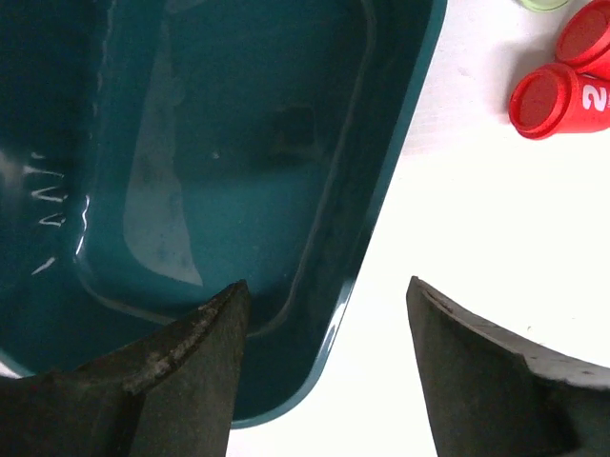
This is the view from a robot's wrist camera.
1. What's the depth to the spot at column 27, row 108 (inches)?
7.0 in
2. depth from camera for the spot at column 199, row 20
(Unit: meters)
0.192 m
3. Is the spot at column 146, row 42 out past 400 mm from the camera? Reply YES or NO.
NO
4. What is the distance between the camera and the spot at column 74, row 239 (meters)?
0.222 m
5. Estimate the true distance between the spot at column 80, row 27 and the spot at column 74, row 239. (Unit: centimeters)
11.7 cm
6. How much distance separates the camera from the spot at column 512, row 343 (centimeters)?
8.1 cm
